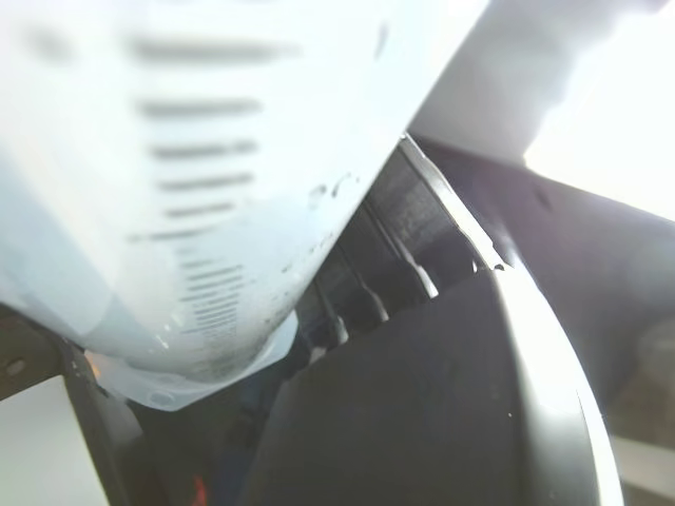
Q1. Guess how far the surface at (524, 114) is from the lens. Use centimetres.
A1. 43

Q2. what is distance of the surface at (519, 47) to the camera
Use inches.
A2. 15

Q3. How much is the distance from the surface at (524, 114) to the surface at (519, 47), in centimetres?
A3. 8

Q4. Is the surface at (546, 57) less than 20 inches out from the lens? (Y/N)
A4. Y.

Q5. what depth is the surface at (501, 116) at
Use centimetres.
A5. 45

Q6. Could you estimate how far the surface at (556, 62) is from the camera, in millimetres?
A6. 364

